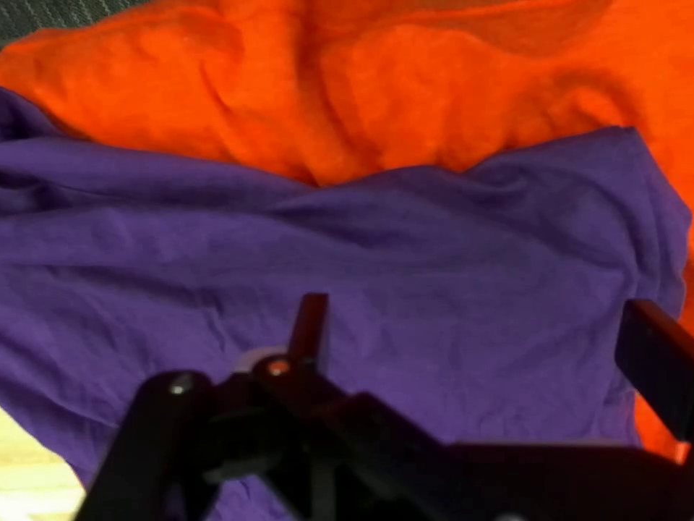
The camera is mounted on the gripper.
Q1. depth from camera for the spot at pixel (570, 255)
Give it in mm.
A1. Around 221 millimeters.

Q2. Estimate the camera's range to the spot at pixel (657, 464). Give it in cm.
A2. It's about 8.8 centimeters away.

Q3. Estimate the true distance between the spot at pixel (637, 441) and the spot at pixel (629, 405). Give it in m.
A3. My estimate is 0.036 meters.

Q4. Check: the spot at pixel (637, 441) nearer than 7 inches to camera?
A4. no

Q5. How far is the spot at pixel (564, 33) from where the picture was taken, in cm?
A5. Roughly 19.1 centimeters.

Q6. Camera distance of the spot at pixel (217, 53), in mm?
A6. Approximately 219 millimeters.

